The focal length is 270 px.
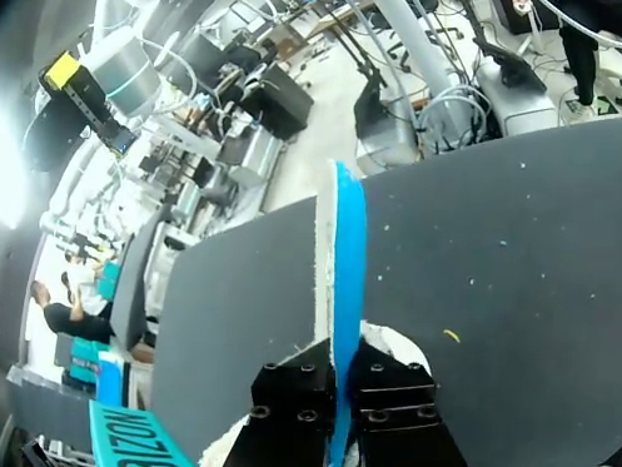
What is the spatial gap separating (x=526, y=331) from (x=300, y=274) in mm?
203

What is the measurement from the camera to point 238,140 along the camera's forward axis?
1876 millimetres

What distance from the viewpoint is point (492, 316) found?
12.8 cm

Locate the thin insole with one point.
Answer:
[341, 252]

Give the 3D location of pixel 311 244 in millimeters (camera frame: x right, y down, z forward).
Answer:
(0, 11, 269)

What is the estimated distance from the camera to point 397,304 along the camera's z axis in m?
0.18

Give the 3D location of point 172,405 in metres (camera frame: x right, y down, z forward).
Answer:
(-0.263, 0.299, 0.354)

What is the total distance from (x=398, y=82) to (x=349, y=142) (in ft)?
3.05

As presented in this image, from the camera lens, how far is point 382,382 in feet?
0.23

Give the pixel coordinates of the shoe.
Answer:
(403,346)

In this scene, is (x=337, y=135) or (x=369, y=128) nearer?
(x=369, y=128)

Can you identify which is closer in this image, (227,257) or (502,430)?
(502,430)

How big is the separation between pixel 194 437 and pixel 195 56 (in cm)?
223.4

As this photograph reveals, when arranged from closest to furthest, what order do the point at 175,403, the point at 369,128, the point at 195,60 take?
1. the point at 175,403
2. the point at 369,128
3. the point at 195,60

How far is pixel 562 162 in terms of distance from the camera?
12.4 cm

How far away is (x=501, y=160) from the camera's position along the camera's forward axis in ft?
0.54

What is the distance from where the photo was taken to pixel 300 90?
2123mm

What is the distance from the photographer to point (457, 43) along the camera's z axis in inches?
53.38

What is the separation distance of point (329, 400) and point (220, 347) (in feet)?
0.93
